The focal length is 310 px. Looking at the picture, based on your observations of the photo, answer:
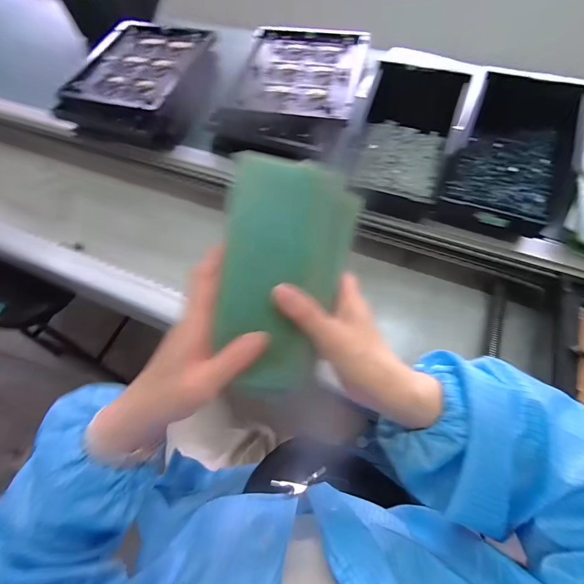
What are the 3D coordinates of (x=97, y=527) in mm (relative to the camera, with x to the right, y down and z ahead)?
(-147, 178, 235)

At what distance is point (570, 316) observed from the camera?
42.5 cm

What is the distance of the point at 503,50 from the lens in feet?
2.71

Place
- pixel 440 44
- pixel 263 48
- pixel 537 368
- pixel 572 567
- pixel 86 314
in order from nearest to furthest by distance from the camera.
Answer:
pixel 572 567 → pixel 537 368 → pixel 263 48 → pixel 440 44 → pixel 86 314

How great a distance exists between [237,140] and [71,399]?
478 mm

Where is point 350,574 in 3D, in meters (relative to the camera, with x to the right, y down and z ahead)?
(0.039, 0.188, 0.206)

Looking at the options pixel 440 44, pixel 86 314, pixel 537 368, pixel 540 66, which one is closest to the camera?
pixel 537 368

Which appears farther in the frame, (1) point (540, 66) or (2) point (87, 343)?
(2) point (87, 343)

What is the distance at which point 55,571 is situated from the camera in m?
0.25

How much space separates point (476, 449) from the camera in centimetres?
21.9

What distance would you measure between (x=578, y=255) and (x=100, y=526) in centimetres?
67.2

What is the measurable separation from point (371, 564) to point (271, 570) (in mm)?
72

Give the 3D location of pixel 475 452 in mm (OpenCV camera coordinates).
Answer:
(129, 113, 219)

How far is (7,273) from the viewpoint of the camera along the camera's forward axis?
2.973ft

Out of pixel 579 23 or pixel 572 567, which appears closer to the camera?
pixel 572 567

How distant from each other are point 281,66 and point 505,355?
68.2 centimetres

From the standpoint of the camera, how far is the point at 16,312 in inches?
38.89

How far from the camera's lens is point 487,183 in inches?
18.96

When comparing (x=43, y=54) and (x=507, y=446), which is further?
(x=43, y=54)

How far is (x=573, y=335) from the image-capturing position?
41.5cm

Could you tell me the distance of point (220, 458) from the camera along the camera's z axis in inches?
21.26

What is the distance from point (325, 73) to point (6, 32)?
104.7 cm

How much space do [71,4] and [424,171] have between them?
0.94 m
